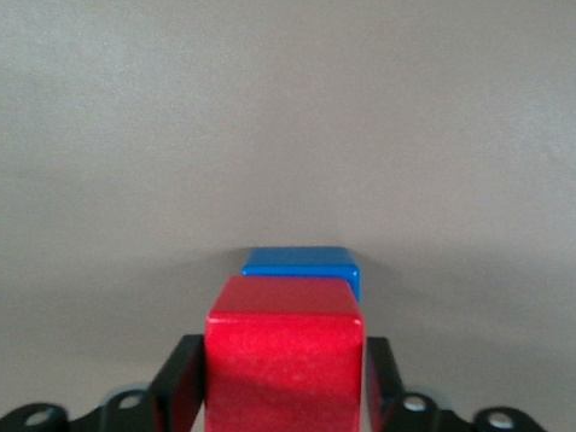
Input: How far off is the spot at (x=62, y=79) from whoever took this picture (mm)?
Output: 233
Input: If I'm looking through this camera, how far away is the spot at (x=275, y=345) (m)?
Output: 0.145
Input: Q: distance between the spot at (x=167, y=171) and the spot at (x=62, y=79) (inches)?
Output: 2.7
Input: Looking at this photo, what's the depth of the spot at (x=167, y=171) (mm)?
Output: 237
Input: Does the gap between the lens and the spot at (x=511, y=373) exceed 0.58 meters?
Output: No
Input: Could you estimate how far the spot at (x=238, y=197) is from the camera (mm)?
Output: 238
